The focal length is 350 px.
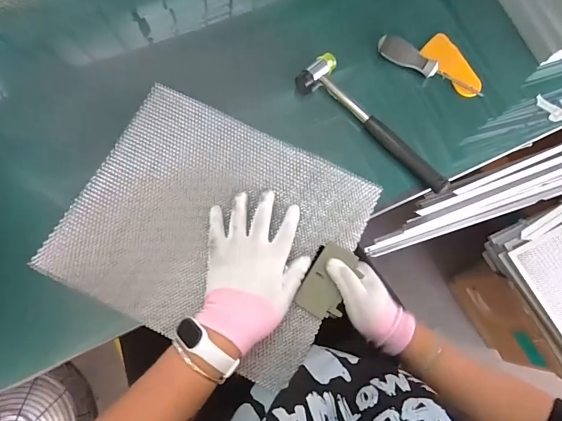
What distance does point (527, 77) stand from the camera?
530mm

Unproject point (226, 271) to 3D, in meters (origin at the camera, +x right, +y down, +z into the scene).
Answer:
(-0.060, 0.068, 0.385)

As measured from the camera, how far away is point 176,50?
111.4 centimetres

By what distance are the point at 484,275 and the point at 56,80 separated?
1.245 meters

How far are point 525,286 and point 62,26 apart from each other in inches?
49.27

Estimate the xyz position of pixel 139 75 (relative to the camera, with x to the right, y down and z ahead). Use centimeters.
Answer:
(-44.6, -42.7, 109.7)

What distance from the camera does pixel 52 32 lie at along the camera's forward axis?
90.9cm

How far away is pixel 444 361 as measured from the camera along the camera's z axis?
387 mm

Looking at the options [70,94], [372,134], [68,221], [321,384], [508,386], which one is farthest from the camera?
[70,94]

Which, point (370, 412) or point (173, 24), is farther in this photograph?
point (173, 24)

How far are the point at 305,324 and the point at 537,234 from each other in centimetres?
53.7

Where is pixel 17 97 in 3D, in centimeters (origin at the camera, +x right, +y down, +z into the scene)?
(-70.3, -30.1, 92.9)

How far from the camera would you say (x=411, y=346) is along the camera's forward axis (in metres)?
0.405

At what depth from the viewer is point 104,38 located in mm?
1036

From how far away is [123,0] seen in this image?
1010 mm

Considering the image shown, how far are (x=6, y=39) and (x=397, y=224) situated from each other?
983 mm

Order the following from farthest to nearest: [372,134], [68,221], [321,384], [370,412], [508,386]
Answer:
[372,134], [68,221], [508,386], [321,384], [370,412]

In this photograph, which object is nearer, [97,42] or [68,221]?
[68,221]

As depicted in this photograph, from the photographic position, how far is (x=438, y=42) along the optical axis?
506 mm

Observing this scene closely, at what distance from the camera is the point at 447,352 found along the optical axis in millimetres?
394

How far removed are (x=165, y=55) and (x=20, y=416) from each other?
3.405 ft

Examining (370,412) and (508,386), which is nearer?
(370,412)

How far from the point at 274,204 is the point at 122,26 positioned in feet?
3.112
